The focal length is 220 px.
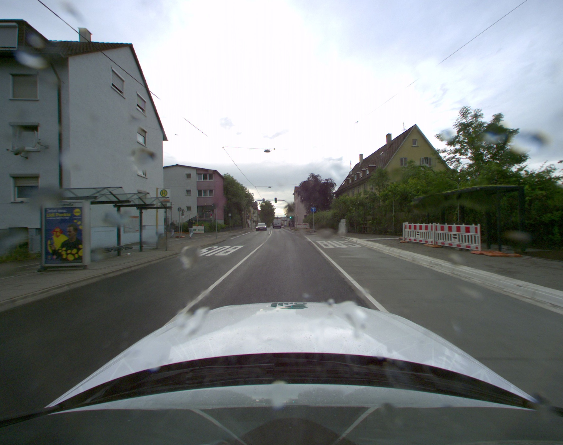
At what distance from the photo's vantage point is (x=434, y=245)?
32.8 feet

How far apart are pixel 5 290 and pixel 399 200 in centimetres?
1938

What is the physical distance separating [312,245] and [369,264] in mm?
5849

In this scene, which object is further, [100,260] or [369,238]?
[369,238]

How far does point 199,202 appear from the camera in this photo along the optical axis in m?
37.0

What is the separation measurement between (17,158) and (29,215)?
2975 mm

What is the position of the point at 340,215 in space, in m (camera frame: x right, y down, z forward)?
(6.57, -0.76, 24.12)

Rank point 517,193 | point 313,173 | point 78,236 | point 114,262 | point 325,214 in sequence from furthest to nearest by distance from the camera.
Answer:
1. point 313,173
2. point 325,214
3. point 517,193
4. point 114,262
5. point 78,236

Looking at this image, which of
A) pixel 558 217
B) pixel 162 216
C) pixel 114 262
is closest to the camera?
pixel 114 262

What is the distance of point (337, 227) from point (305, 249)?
14.6 metres

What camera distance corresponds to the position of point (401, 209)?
1689 cm

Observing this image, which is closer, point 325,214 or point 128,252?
point 128,252

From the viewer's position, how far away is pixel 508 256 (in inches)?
281

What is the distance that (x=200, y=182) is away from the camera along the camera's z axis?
37000mm

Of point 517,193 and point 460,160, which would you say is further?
point 460,160

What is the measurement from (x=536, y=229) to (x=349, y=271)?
9137 millimetres

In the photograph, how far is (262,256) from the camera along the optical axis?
371 inches

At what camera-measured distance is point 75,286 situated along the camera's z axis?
552cm

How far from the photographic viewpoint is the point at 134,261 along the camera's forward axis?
8.29 meters

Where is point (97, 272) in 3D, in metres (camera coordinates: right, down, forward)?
(-5.32, 1.42, 6.54)

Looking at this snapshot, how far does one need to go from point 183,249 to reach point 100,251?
11.4ft

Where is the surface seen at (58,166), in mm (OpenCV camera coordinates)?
(-11643, -2888, 11747)

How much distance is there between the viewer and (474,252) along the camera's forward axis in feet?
26.5
